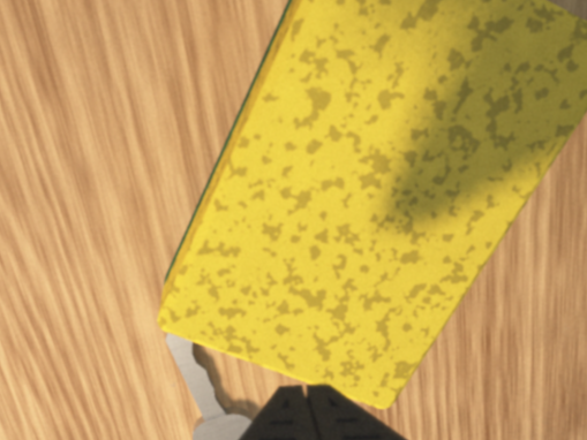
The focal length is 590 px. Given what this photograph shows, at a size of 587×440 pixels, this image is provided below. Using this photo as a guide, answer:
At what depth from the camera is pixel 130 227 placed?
15.3 cm

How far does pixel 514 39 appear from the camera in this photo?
12.2 centimetres

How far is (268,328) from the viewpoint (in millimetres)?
140

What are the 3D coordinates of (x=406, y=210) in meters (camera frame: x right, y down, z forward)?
(0.025, -0.002, 0.133)

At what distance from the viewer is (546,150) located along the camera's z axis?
5.20 inches

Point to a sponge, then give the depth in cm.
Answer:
[378,164], 12.8 cm

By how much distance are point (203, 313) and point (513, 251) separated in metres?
0.089

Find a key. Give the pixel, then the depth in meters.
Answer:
(215, 416), 0.175 meters

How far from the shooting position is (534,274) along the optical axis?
0.173 metres

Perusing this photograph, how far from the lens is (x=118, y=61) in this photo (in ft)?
0.451

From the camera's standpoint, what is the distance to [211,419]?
0.175 metres

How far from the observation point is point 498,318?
0.177 metres

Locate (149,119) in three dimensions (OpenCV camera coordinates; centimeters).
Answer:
(-3.6, -2.5, 14.3)
